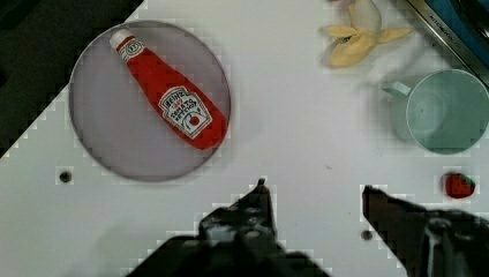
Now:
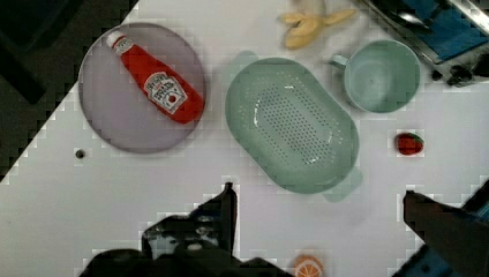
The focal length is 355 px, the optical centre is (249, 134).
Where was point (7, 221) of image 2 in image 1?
out of view
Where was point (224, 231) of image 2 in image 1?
on the gripper
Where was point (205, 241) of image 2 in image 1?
on the gripper
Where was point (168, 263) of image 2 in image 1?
on the gripper
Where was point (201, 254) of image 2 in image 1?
on the gripper
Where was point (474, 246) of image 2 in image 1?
on the gripper
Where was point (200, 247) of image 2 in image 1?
on the gripper
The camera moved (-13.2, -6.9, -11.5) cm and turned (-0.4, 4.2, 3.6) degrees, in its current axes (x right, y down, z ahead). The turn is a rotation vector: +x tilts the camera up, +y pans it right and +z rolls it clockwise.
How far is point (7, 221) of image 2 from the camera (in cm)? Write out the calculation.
Same point in image 1: out of view, so can't triangulate
Estimated depth ≈ 64.6 cm
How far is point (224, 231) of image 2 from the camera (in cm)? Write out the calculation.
Same point in image 1: it moves with the camera, so can't triangulate
Estimated depth ≈ 11.6 cm
